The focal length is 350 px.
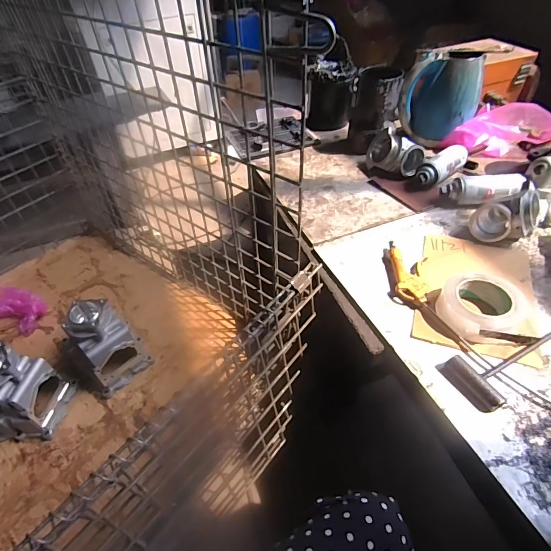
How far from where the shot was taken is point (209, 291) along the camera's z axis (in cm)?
101.7

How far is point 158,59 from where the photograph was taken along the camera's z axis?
1.075 m

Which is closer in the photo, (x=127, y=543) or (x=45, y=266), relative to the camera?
(x=127, y=543)

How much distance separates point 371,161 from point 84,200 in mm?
966

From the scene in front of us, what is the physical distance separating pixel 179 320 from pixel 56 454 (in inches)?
17.45

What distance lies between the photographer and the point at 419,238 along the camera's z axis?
75.8cm

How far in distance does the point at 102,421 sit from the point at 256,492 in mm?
427

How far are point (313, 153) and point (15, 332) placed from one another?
1.031m

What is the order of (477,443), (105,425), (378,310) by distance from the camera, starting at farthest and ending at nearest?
(105,425), (378,310), (477,443)

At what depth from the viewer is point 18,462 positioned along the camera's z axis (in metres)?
0.747

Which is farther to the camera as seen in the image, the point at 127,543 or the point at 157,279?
the point at 157,279

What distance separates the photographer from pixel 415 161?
934mm

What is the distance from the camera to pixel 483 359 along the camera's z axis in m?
0.548

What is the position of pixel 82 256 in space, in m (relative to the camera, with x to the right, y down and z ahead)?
(-0.698, -0.068, 1.230)

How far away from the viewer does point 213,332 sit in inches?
38.02

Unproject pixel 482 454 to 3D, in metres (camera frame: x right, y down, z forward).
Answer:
(0.267, 0.233, 0.457)

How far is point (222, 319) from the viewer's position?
101.0 centimetres

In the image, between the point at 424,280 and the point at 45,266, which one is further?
the point at 45,266

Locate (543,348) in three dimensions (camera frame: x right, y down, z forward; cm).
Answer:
(41.6, 11.6, 56.9)

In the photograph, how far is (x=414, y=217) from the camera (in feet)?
2.690

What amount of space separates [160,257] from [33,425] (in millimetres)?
568

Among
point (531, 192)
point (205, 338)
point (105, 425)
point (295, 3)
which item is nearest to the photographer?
point (295, 3)

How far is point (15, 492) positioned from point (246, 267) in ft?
2.337
